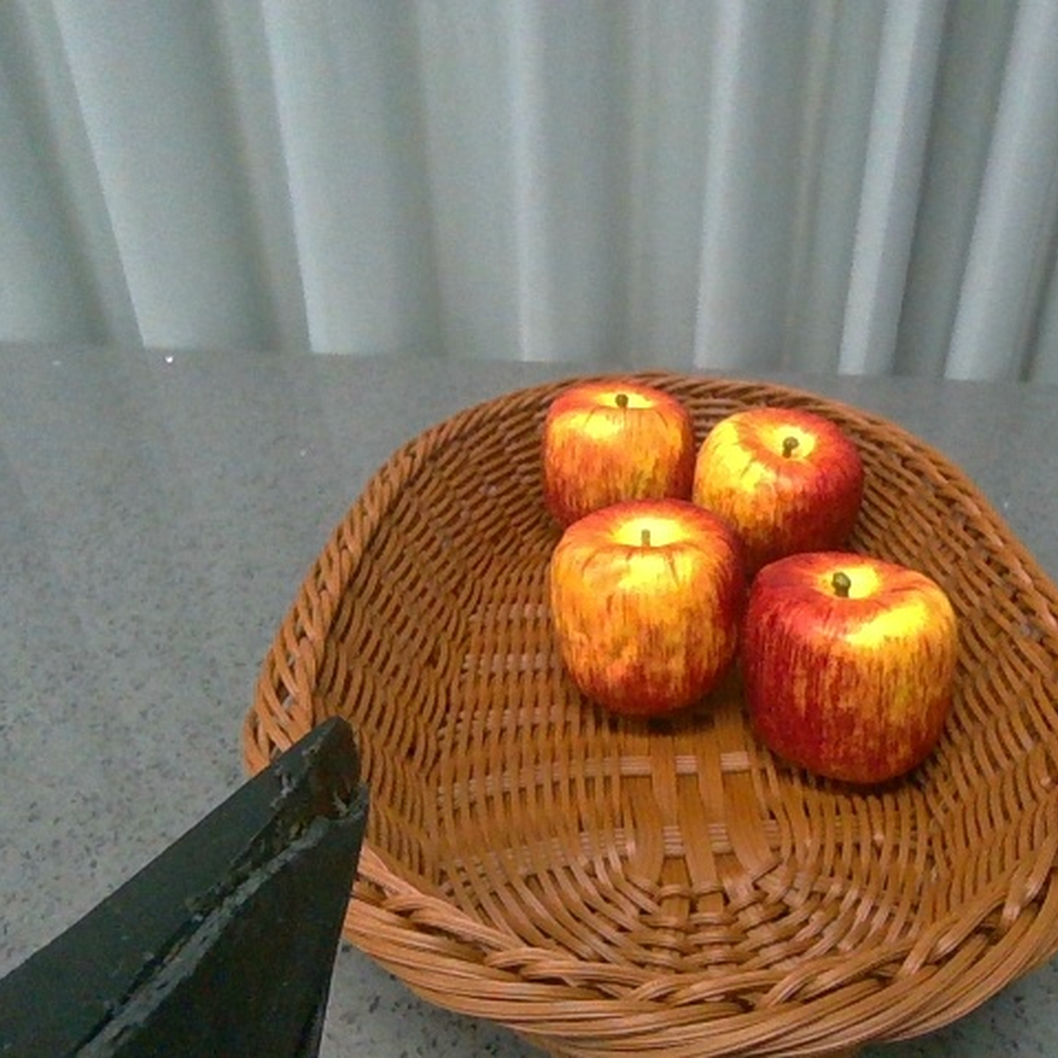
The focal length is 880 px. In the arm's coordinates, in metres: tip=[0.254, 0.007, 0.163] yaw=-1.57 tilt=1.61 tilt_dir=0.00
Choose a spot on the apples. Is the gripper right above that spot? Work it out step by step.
Apples: at (843, 664)
Going straight down, the gripper lands: below the image
Gap right in the image: about 0.054 m
Gap up in the image: about 0.125 m
Image right, in the arm's axes = (cos(yaw), sin(yaw)) = (cos(-1.57), sin(-1.57)) = (0.001, -1.000)
Image up, in the arm's axes = (-sin(yaw), cos(yaw)) = (1.000, 0.001)
Move = gap right * image right + gap up * image up = 0.054 * (0.001, -1.000) + 0.125 * (1.000, 0.001) = (0.125, -0.054) m
New position = tip + move = (0.254, 0.007) + (0.125, -0.054) = (0.379, -0.047) m
Distance to move = sqrt(0.125^2 + (-0.054)^2) = 0.136 m
Lined up (within 0.02 m)? 0.136 >= 0.02, so no
